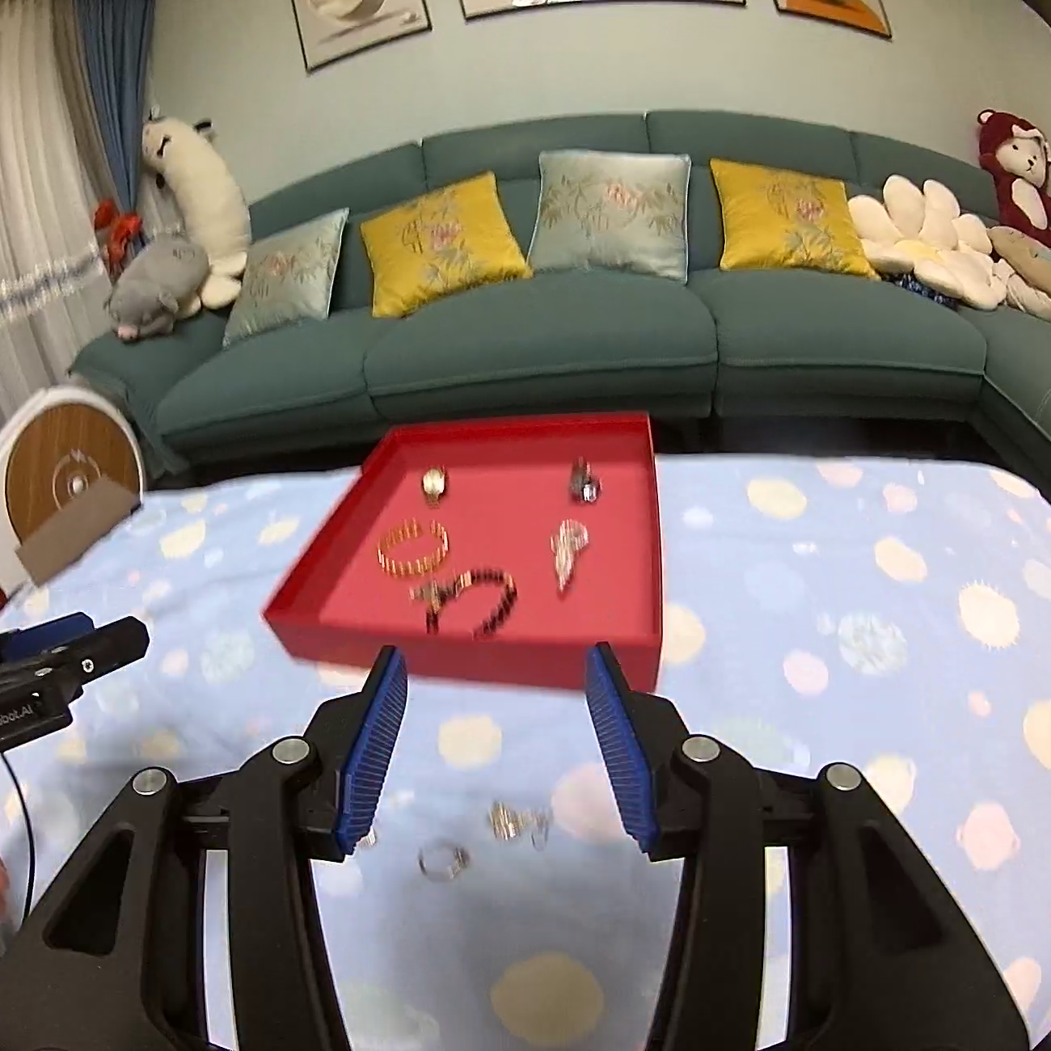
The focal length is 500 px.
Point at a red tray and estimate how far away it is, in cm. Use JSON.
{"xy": [484, 465], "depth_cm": 46.1}
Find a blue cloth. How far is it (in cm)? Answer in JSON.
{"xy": [906, 622], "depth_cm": 23.5}
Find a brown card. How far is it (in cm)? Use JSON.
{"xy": [103, 505], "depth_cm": 56.4}
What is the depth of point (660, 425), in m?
1.173
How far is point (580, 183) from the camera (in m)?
1.054
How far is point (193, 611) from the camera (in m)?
0.379
